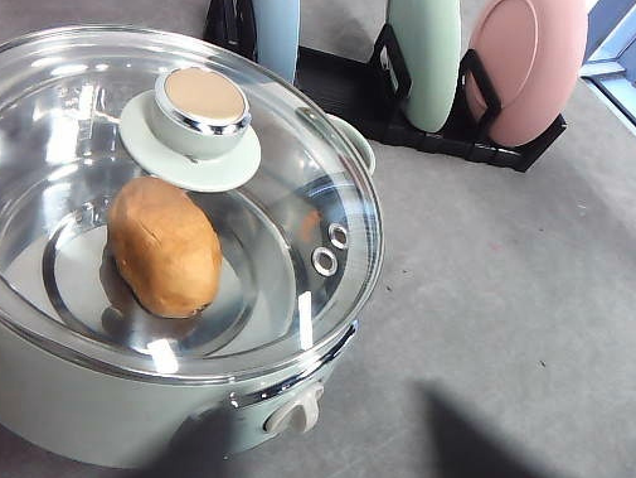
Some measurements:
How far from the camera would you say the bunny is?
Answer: I'd need a view that shows the bunny, and this one doesn't.
At which pixel can you see the potato, and how far away, in cm?
Answer: (x=164, y=246), 33.4 cm
